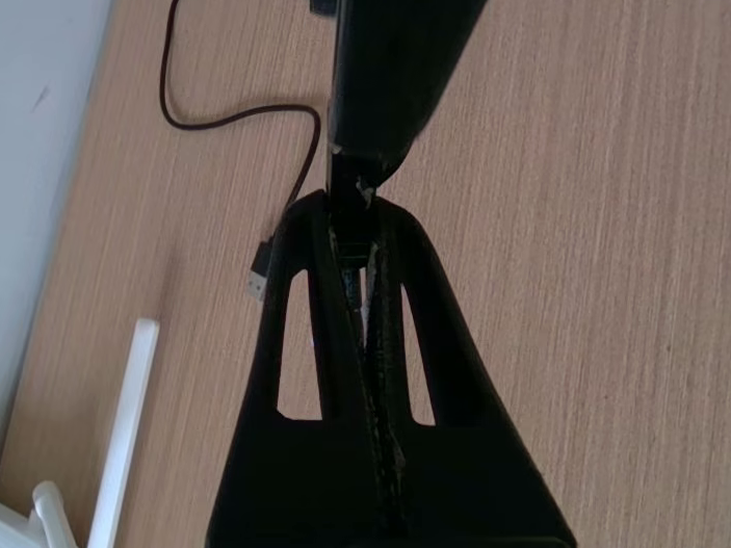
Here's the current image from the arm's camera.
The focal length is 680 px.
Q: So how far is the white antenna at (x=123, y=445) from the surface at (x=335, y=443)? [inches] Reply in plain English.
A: Around 12.8in, point to point.
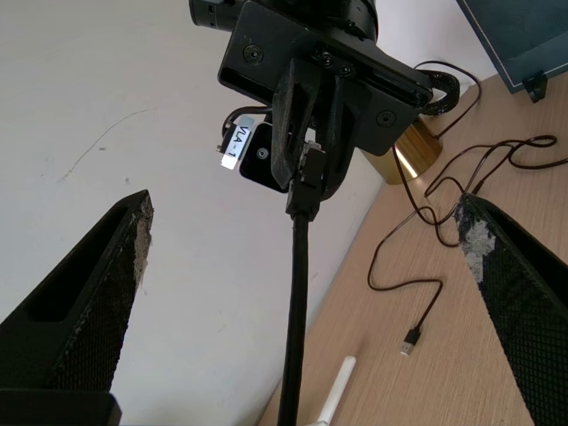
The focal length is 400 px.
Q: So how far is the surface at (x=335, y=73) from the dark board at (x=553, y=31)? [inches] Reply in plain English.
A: Around 22.5in, point to point.
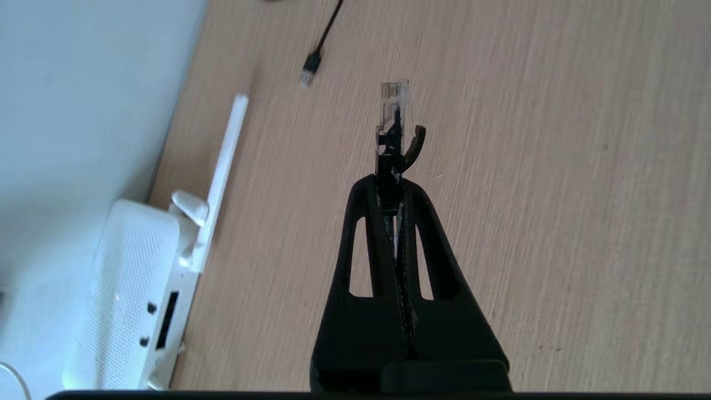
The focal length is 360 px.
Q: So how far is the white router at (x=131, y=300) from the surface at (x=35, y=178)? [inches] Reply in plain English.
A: Around 5.6in, point to point.
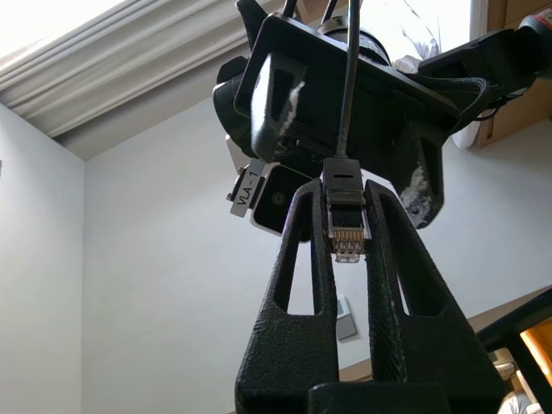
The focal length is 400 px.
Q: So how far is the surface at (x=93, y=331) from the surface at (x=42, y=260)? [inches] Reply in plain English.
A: Around 18.6in, point to point.
